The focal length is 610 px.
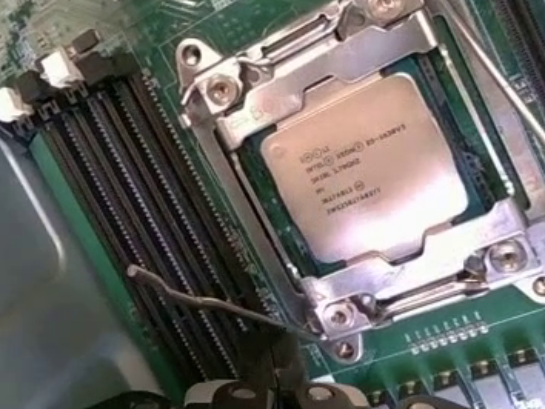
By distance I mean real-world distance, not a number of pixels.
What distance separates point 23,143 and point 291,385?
10.7 centimetres

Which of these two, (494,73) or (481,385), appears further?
(481,385)

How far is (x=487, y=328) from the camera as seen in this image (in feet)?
0.55

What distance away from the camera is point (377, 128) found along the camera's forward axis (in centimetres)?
15.2

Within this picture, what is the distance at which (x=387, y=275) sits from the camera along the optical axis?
0.537 ft

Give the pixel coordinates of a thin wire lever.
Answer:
[190, 299]

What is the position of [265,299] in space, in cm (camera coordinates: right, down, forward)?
(-0.2, 2.8, 18.2)

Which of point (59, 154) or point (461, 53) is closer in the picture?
point (461, 53)

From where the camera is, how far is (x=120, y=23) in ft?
0.55

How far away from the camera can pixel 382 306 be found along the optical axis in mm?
167

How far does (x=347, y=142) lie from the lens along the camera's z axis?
0.507 ft

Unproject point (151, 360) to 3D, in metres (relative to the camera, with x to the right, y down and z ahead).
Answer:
(-0.040, 0.052, 0.198)

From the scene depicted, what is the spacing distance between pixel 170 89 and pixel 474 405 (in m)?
0.12

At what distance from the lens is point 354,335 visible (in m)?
0.18

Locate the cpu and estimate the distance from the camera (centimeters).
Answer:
[381,185], 15.6 centimeters

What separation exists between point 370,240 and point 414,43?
0.05 metres

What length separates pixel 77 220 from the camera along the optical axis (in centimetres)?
18.7

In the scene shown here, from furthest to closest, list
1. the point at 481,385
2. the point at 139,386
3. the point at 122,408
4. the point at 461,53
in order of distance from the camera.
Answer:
the point at 139,386 > the point at 481,385 > the point at 461,53 > the point at 122,408

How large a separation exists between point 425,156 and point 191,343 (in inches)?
3.62
